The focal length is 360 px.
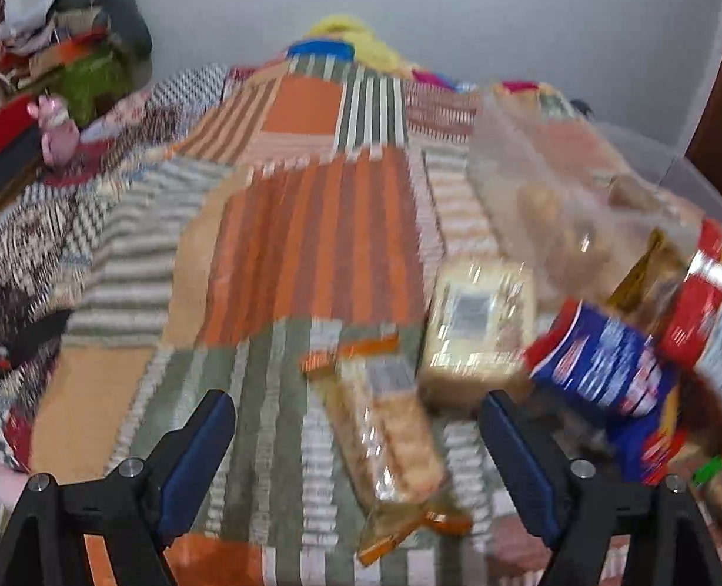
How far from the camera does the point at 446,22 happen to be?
3.856 feet

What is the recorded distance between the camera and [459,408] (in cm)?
16.9

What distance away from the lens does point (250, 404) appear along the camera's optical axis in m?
0.18

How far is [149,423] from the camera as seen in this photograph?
0.18m

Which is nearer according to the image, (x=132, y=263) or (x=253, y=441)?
(x=253, y=441)

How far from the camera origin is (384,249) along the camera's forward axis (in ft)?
0.82

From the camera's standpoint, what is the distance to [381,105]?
526 mm

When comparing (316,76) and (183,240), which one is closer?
(183,240)

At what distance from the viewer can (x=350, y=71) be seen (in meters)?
0.60

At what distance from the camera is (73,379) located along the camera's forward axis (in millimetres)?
205

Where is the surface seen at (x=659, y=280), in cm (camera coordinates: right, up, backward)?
(17.9, 0.8, -16.2)

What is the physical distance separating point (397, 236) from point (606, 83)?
1.91m

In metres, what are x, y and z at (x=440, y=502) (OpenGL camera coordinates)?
(0.036, -0.094, -0.140)

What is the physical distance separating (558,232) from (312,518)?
7.28 inches

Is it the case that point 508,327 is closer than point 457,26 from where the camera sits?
Yes

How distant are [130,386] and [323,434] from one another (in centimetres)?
14.6

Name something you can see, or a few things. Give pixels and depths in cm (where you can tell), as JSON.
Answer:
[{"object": "blue bag", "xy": [604, 371], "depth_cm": 12.5}, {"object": "red bag", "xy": [717, 317]}, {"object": "clear biscuit pack", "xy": [388, 441]}, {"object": "yellow pack", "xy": [481, 329], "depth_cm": 16.5}]

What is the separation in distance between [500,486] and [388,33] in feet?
5.25
